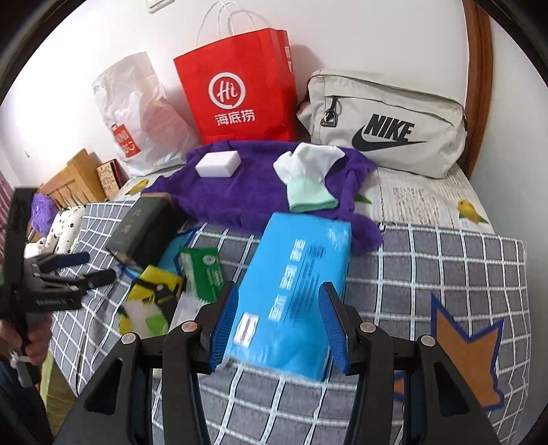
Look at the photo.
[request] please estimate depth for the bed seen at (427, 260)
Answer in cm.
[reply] 21.2
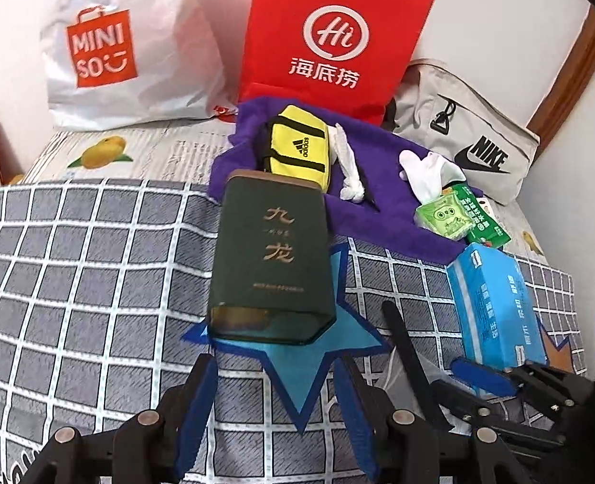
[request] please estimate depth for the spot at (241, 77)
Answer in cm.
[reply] 37.4
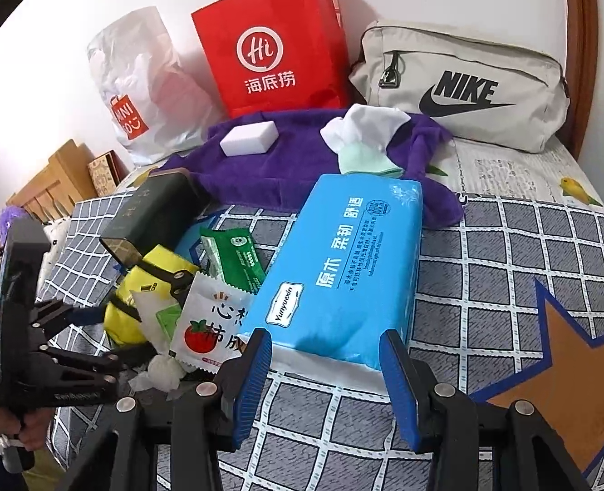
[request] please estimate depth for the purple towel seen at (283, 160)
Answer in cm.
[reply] 37.5
